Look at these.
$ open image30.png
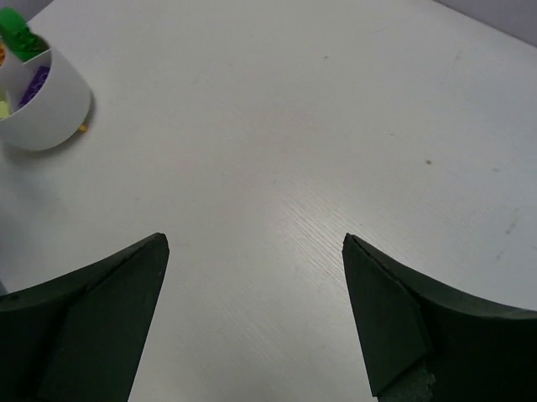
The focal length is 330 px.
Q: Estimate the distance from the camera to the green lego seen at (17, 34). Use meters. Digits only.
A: 0.430
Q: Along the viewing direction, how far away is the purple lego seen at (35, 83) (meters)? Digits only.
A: 0.432
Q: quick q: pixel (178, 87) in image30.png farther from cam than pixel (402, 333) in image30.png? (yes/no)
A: yes
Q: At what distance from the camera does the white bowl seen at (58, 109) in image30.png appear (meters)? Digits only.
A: 0.438
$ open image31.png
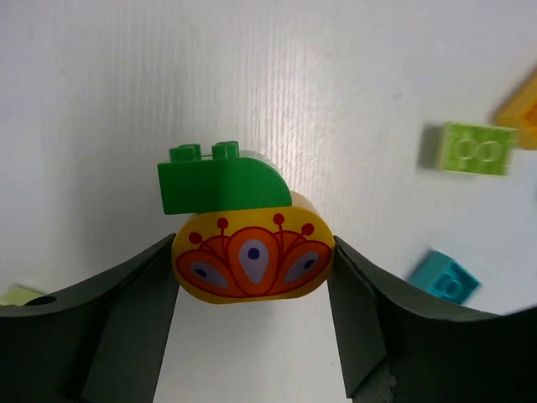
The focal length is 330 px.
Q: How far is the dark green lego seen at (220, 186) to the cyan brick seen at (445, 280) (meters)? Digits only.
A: 0.186
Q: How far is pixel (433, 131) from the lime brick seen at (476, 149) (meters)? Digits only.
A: 0.029
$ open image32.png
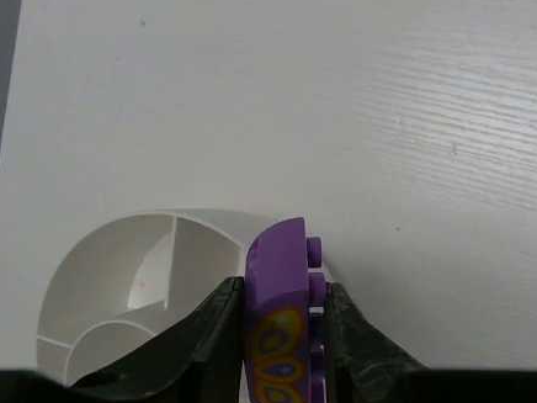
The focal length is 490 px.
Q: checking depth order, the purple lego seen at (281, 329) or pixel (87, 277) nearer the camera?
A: purple lego seen at (281, 329)
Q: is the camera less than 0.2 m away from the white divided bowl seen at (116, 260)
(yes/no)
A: no
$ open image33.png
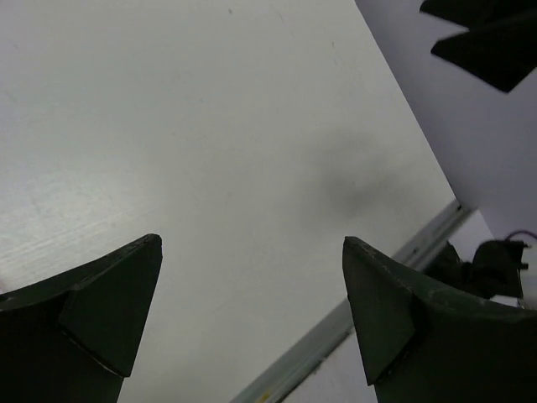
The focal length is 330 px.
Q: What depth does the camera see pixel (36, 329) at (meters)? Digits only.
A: 0.069
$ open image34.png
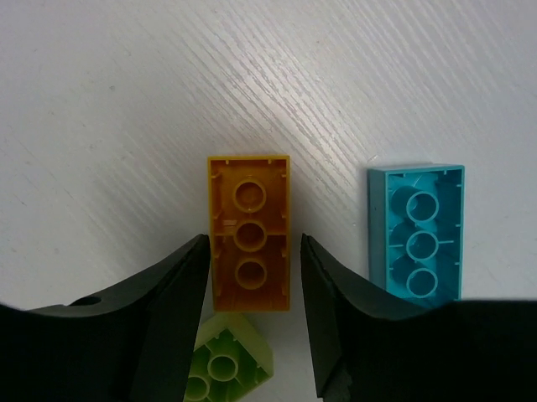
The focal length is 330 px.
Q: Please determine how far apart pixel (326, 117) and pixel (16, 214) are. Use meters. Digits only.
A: 0.149
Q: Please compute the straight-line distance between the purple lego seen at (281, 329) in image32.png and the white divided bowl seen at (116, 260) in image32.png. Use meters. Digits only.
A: 0.173
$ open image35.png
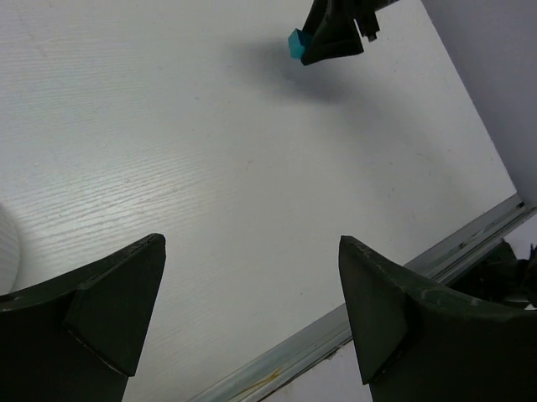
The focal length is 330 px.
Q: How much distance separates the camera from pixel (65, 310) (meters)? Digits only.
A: 0.076
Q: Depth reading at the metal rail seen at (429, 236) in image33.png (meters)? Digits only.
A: 0.660
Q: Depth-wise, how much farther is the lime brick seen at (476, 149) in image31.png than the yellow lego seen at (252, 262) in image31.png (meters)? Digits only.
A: 0.085
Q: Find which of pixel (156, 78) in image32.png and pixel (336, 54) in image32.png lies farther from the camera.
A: pixel (156, 78) in image32.png
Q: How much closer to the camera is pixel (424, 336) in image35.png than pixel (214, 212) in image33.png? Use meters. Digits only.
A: 0.342
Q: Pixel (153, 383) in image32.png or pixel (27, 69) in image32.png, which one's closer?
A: pixel (153, 383) in image32.png
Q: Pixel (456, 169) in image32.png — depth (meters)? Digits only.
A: 0.257
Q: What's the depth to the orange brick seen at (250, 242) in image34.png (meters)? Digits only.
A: 0.133
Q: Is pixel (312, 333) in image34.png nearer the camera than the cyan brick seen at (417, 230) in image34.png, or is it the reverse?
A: pixel (312, 333) in image34.png
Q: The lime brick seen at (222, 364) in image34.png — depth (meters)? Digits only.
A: 0.142
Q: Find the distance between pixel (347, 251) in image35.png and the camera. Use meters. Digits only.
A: 0.132
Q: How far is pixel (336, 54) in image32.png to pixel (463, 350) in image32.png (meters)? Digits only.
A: 0.182
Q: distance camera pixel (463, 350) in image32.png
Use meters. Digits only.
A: 0.254
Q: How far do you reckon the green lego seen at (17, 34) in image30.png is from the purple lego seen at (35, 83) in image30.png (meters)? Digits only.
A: 0.068
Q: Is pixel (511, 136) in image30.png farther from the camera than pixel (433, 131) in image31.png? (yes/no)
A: yes
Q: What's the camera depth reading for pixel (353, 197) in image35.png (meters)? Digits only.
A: 0.469
